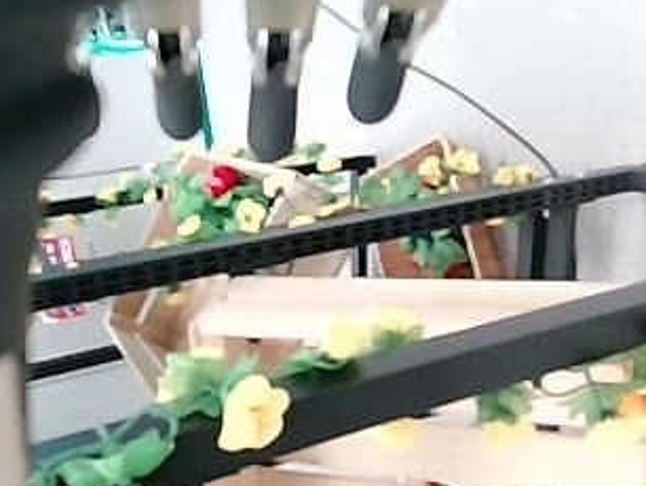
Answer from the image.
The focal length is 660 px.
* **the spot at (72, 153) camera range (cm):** 6.5
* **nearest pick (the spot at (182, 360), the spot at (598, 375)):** spot at (182, 360)
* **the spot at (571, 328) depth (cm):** 45.8
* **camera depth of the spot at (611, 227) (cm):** 113.6
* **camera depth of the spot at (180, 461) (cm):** 30.6
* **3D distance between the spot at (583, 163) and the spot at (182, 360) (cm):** 95.3
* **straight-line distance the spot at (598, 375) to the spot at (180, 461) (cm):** 30.3
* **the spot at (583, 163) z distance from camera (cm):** 116.2
